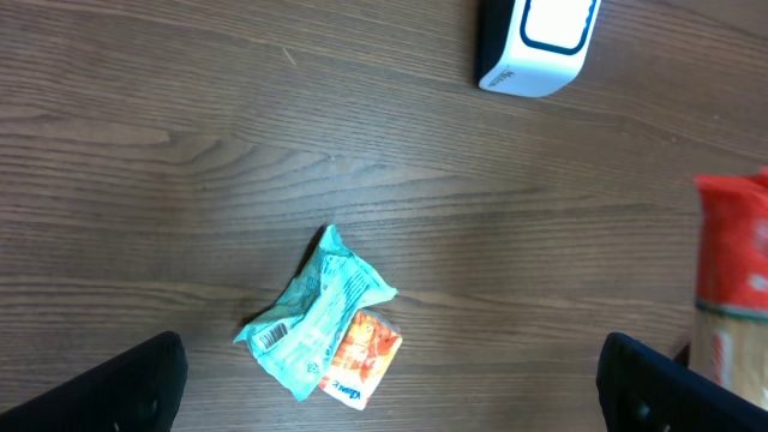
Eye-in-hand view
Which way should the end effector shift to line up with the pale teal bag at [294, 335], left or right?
left
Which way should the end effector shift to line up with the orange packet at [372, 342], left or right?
left
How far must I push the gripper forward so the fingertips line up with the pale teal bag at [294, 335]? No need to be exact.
17 cm
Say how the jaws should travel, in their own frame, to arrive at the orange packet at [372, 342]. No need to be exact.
left by 1 cm, down by 18 cm, forward by 19 cm
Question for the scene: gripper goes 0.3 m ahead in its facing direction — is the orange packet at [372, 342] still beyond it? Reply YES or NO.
NO
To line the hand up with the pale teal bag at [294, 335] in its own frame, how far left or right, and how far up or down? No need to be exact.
left by 7 cm, down by 16 cm
